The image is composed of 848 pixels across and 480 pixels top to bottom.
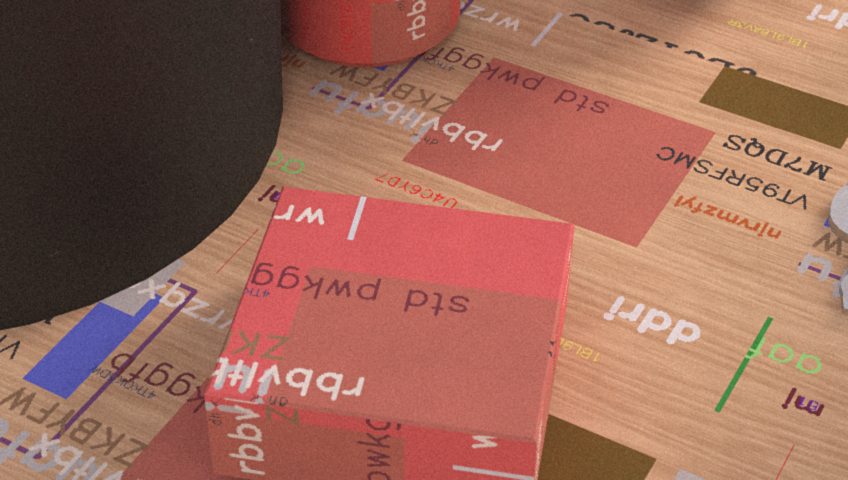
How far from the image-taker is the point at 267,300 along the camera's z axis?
1.337 feet

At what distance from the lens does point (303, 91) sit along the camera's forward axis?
518 mm

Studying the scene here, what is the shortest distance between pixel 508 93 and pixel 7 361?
17.7cm

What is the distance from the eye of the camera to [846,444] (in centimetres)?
41.5

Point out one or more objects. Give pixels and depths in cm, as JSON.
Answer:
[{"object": "box", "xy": [391, 344], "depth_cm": 39.7}]

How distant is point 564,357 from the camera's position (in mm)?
436

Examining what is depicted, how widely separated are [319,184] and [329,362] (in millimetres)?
104

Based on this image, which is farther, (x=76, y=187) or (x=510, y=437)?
(x=76, y=187)

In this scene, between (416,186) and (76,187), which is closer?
(76,187)

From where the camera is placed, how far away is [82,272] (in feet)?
1.441

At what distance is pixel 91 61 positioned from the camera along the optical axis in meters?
0.398

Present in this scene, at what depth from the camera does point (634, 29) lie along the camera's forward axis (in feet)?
1.785

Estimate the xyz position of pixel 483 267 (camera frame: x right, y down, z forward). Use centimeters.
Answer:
(1.5, 0.7, 41.7)

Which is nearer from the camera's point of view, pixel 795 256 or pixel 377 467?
pixel 377 467

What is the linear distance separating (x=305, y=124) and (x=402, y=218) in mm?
87

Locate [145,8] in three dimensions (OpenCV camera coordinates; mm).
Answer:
(-67, -56, 401)

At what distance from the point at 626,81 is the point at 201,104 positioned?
15.0 cm

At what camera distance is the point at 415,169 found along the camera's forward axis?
49.1 centimetres
